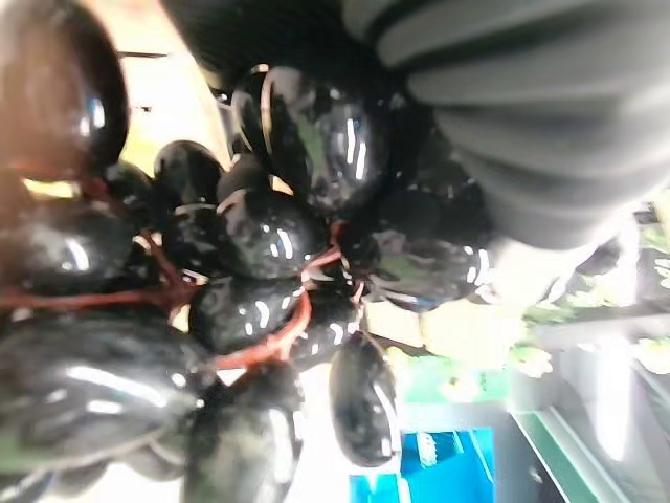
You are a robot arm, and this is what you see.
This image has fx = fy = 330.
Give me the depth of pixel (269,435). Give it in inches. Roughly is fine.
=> around 3 in
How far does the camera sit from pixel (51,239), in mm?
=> around 68 mm
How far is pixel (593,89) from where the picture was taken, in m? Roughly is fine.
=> around 0.04 m
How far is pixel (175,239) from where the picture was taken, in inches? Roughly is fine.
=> around 3 in
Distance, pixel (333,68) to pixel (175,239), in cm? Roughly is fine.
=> around 6 cm
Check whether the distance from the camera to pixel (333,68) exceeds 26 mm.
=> yep
